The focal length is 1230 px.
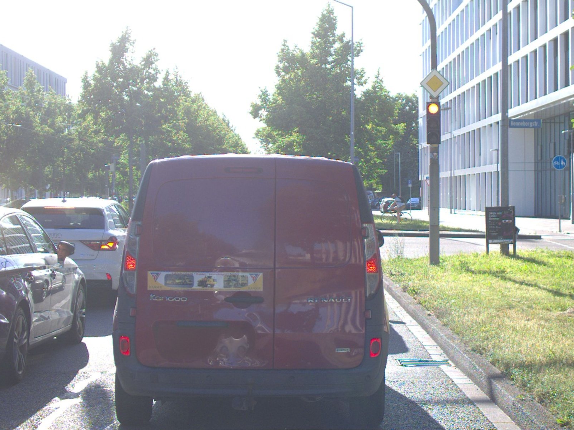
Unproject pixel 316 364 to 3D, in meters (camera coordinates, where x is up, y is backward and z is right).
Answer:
(-0.91, -7.50, 0.18)

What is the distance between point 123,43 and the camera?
69.4 metres

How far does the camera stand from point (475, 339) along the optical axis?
1200 centimetres

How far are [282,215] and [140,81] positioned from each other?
6145 centimetres

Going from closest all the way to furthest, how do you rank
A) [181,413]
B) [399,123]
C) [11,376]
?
[181,413], [11,376], [399,123]

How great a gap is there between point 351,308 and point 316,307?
0.69 ft

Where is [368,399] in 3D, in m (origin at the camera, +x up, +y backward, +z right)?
(-1.12, -7.48, 0.49)

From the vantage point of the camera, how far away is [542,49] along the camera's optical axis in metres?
72.4

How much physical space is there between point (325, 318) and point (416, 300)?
370 inches

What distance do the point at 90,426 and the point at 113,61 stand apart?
62901 millimetres

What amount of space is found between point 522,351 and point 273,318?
12.6ft

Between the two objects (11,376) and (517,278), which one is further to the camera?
(517,278)

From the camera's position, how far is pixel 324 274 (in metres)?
7.52

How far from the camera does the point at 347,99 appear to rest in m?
65.9

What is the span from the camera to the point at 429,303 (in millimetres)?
16079

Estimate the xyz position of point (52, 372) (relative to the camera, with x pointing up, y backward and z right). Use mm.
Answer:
(-1319, -10400, -1974)

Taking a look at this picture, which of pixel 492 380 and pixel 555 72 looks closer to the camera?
pixel 492 380

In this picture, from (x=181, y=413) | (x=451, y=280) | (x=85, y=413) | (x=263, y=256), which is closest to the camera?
(x=263, y=256)

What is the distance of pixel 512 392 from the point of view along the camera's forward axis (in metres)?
9.00

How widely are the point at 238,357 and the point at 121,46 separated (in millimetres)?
63288

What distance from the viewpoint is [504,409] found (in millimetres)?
9001

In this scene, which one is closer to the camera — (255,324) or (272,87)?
(255,324)

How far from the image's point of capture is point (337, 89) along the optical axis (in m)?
66.6
